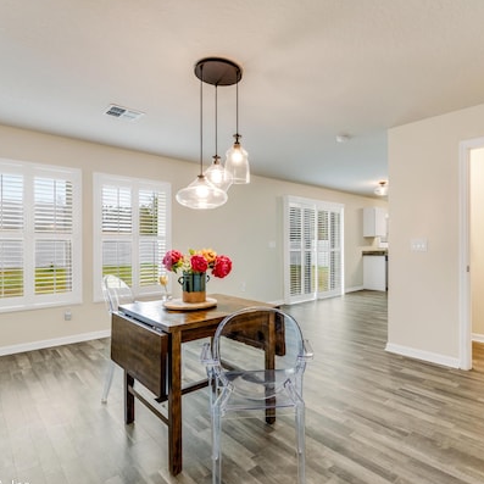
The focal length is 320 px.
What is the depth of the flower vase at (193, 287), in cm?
212.3
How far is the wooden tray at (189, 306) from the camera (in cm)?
206.8
